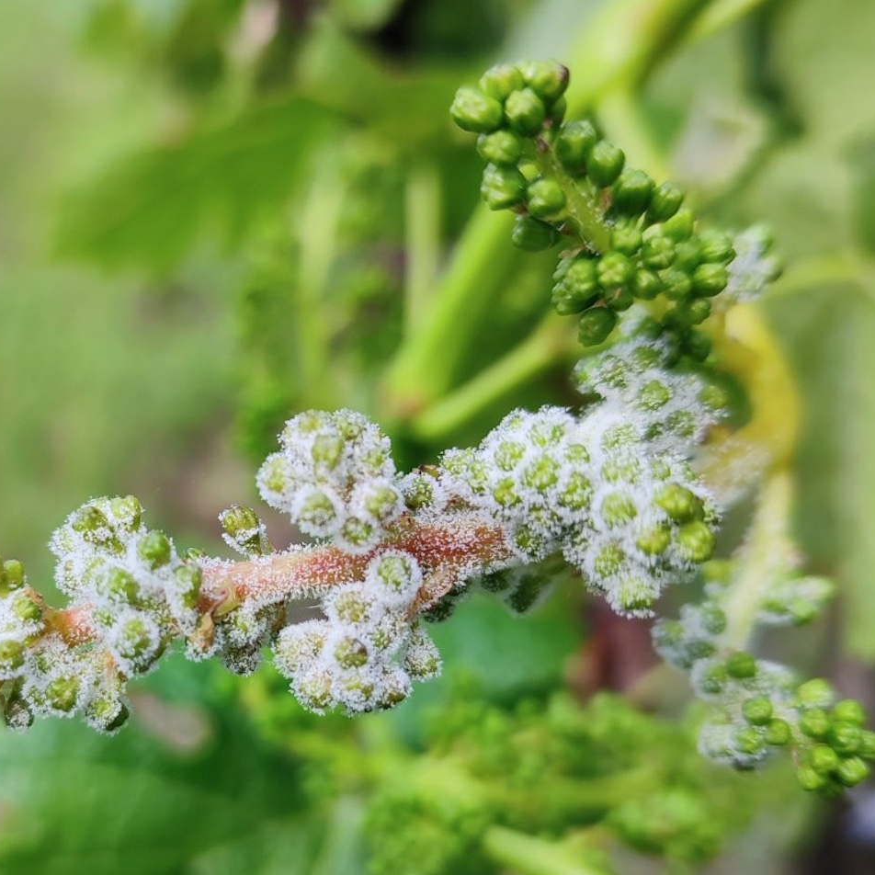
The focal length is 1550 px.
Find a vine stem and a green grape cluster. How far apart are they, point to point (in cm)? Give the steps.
Vine stem: pixel (327, 568), depth ≈ 8.7 cm
Green grape cluster: pixel (592, 210), depth ≈ 8.9 cm
Offset across the image ≈ 2.6 cm
Depth offset = 8.9 - 8.7 = 0.2 cm
Straight-line distance = √(offset across the image² + depth offset²) = √(2.6² + 0.2²) = 2.6 cm
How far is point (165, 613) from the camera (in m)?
0.085
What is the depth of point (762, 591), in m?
0.110
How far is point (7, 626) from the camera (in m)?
0.086
